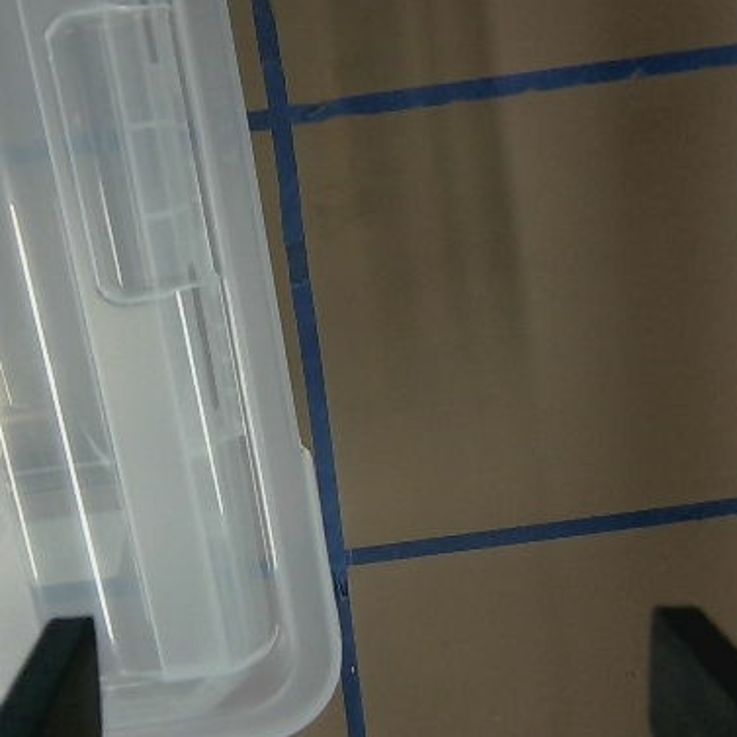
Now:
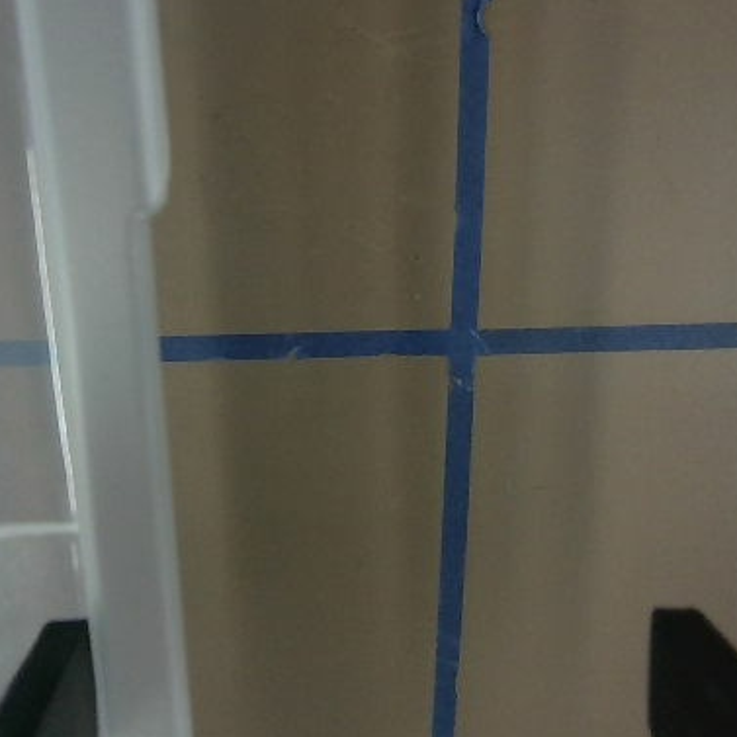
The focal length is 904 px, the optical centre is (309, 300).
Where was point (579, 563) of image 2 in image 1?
out of view
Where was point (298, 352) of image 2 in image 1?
[640, 73]
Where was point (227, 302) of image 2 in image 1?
[587, 37]
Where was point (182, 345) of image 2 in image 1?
[554, 76]
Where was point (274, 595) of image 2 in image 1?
[629, 281]
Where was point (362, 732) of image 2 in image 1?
[702, 399]
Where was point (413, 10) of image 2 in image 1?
out of view
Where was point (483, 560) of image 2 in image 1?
out of view
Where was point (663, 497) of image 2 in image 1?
out of view
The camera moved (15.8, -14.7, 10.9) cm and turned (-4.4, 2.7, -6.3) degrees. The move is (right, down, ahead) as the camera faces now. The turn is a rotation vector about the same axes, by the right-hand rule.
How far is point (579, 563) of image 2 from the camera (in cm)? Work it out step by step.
Same point in image 1: out of view, so can't triangulate
Depth ≈ 36.3 cm
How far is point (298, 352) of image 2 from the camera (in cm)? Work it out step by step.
Same point in image 1: (640, 73)
Lens distortion: small
Without the rotation = (640, 73) rotated by (4.4, -2.7, 6.3) degrees = (626, 38)
Shift in x = 626 − 298 = 328 px
Pixels from centre = 626 − 309 = 317 px
Depth = (focal length × move right − pixels from centre × move ahead) ÷ shift = (904 × 15.8 − 317 × 10.9) ÷ 328 = (14283.2 − 3455.3) ÷ 328 = 10827.9 ÷ 328 = 33.0 cm
